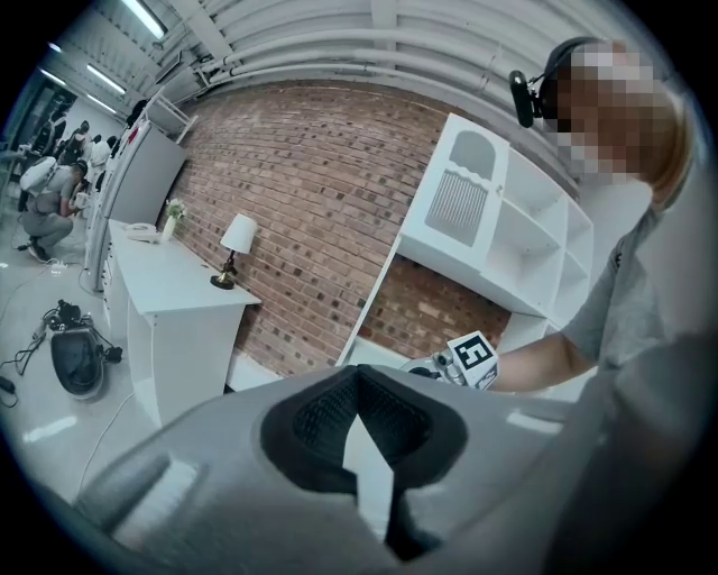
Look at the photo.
Point (411, 162) appears at a camera distance of 0.83m.
The z-distance from the camera to point (304, 274) is 0.88m.
From the lens, point (273, 184) is about 0.91m away.
Seen from the camera, point (443, 289) lies at a depth of 0.81m.
The straight-line distance between point (304, 274) and point (443, 289) is 0.73m.
The 3D distance between point (273, 184) and point (487, 307) comes to 1.45m.
The camera is separated from point (499, 262) by 0.70m.
